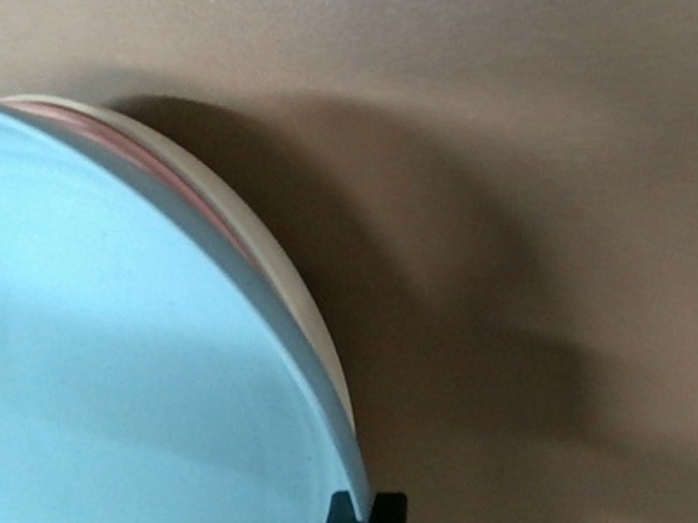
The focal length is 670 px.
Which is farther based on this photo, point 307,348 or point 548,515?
point 548,515

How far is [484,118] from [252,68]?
0.221 ft

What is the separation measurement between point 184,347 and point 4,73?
0.419 feet

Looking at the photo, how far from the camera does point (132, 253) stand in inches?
6.93

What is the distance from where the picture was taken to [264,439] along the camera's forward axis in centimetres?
18.4

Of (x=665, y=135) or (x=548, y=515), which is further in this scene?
(x=548, y=515)

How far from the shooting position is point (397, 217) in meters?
0.172

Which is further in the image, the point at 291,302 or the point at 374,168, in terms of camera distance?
the point at 374,168

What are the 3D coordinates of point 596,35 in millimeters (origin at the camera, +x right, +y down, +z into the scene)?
(49, -45, 131)

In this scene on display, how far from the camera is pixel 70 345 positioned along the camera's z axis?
0.203 metres

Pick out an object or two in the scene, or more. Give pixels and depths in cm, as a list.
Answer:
- light blue plate [82,383]: 20.8 cm
- pale pink plate [193,182]: 15.3 cm

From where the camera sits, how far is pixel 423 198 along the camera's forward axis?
0.545 feet

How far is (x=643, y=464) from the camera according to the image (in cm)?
15.7

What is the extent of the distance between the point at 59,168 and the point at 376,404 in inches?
4.16

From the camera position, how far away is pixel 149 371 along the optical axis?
19.5cm

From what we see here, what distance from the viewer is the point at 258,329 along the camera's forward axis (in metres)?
0.169

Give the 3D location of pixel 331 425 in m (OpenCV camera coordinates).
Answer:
(-0.003, 0.035, 0.141)

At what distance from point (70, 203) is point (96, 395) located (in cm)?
6.3
